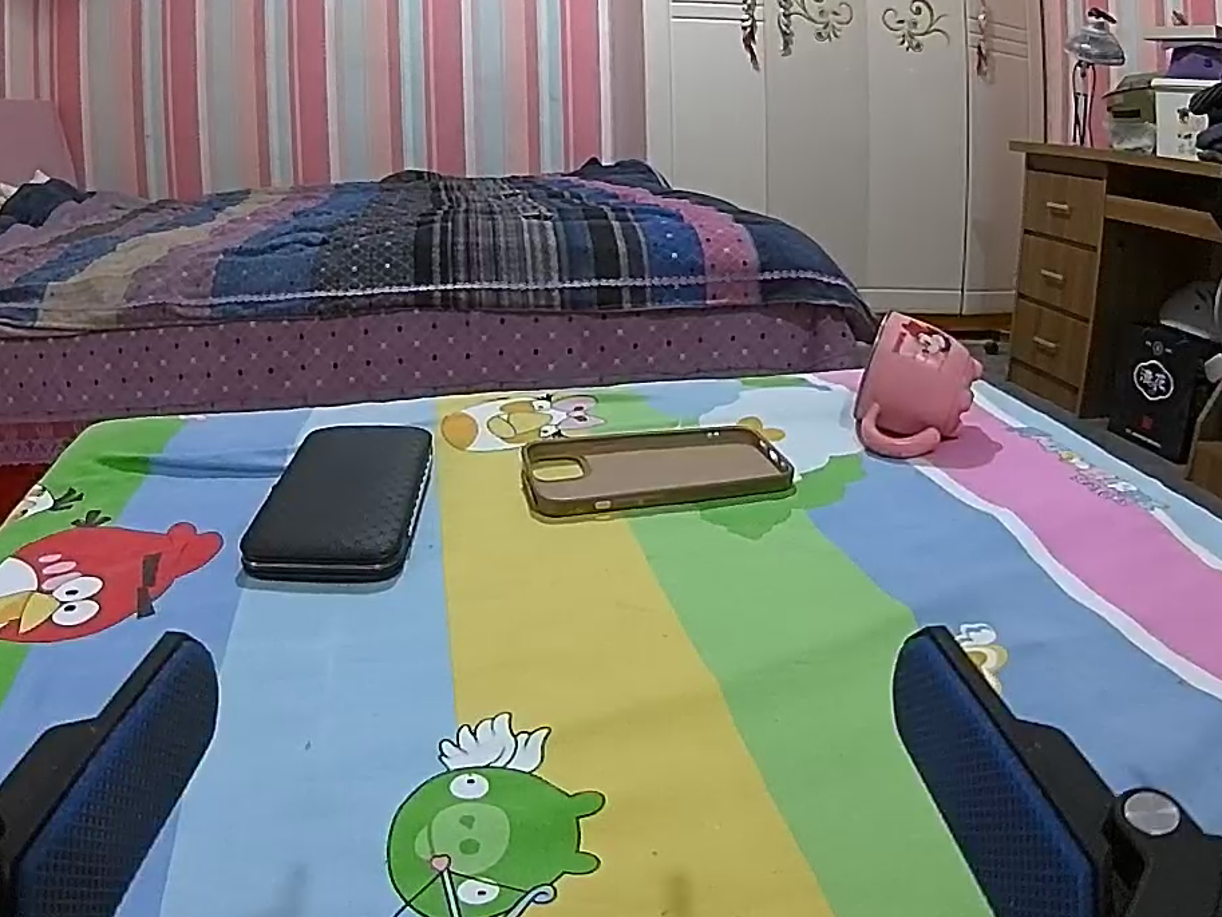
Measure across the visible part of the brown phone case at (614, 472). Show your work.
Physical size: about 15.8 cm
Endpoints: (522, 481), (783, 456)
Size in pixels = sqrt((783 - 522)^2 + (481 - 456)^2) = 262 px
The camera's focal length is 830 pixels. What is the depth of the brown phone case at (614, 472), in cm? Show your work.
Distance from the camera = focal length * physical size / size in pixels = 830 * 15.8 / 262 = 50.1 cm
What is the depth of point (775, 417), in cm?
55.8
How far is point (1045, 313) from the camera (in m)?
2.114
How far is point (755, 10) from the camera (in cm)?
242.9
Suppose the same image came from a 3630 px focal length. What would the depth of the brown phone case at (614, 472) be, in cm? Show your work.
Distance from the camera = focal length * physical size / size in pixels = 3630 * 15.8 / 262 = 218.9 cm
